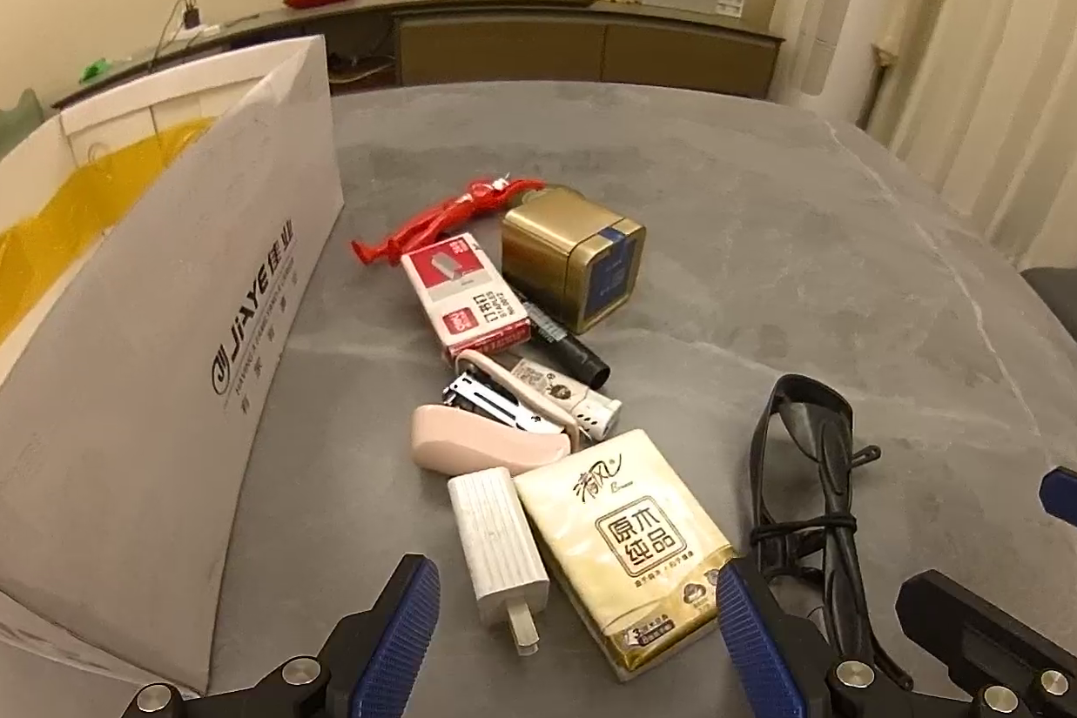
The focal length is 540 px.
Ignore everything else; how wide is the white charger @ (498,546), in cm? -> 2.1cm
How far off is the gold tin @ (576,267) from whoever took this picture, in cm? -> 23.2cm
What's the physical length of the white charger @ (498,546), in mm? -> 60mm
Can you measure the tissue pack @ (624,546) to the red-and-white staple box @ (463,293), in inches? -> 5.3in
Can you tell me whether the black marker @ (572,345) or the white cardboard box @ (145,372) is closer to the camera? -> the white cardboard box
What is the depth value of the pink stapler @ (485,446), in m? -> 0.194m
